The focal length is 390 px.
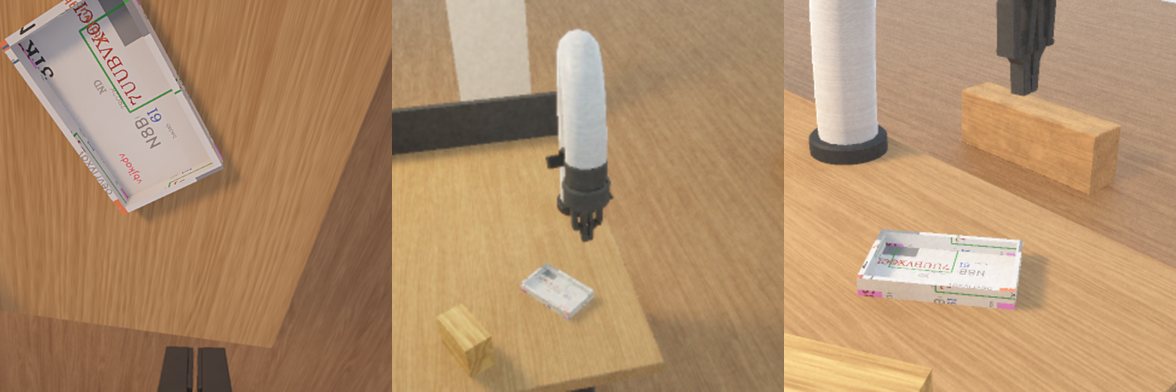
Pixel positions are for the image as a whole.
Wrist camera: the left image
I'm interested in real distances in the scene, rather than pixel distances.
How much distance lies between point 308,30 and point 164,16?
0.082 metres

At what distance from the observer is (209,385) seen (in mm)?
114

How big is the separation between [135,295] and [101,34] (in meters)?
0.204

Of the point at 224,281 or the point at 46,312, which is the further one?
the point at 46,312

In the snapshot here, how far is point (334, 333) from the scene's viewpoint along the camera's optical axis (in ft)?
4.672

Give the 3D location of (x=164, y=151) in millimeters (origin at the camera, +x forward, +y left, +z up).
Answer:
(257, 21, 29)

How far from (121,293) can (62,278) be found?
4.9cm

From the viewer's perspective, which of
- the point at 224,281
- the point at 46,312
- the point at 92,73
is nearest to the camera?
the point at 92,73

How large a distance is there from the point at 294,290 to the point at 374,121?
85.6 centimetres

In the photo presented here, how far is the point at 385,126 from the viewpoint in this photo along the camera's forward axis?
3.401 feet

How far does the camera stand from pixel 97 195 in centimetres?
27.8

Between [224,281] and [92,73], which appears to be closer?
[92,73]

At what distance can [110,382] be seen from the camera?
1590 millimetres

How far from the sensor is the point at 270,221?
0.286 meters

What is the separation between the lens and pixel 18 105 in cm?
24.7

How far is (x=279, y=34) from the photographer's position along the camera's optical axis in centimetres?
22.3

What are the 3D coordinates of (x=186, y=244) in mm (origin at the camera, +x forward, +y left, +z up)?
(298, 7, -37)
